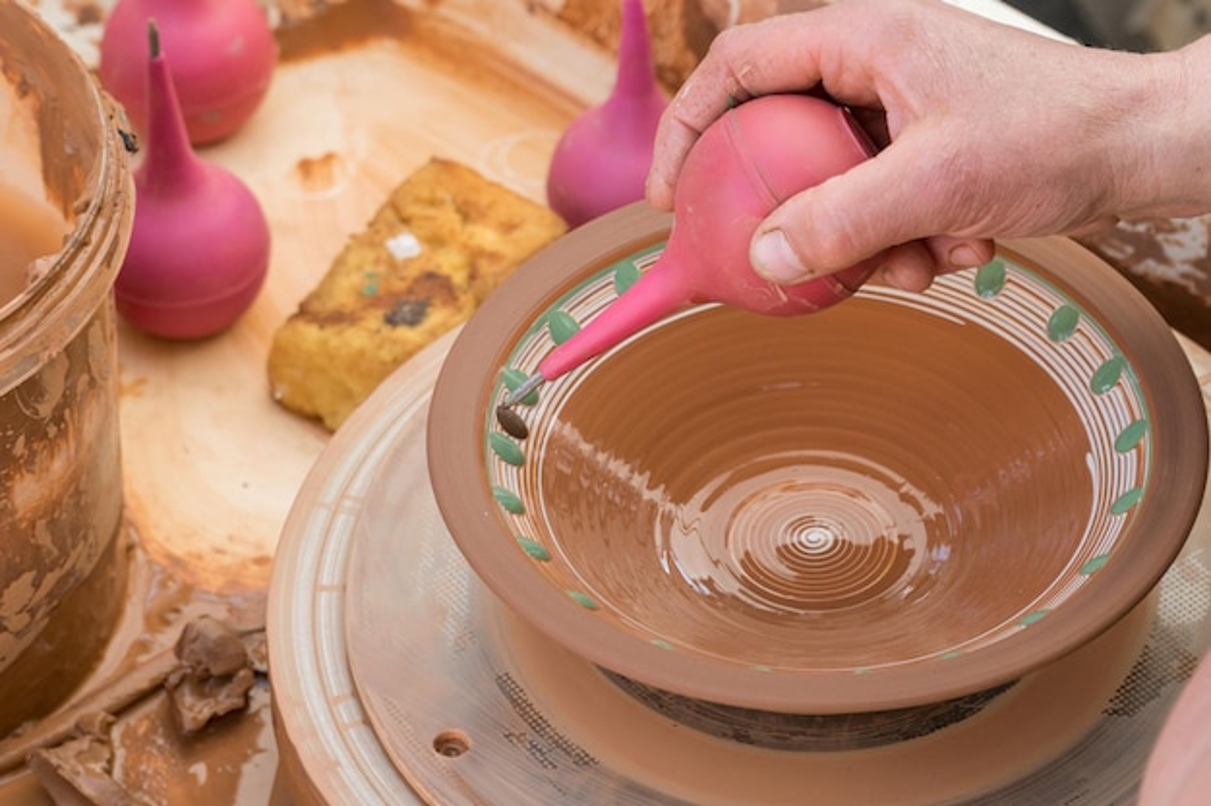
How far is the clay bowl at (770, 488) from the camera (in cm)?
100.8
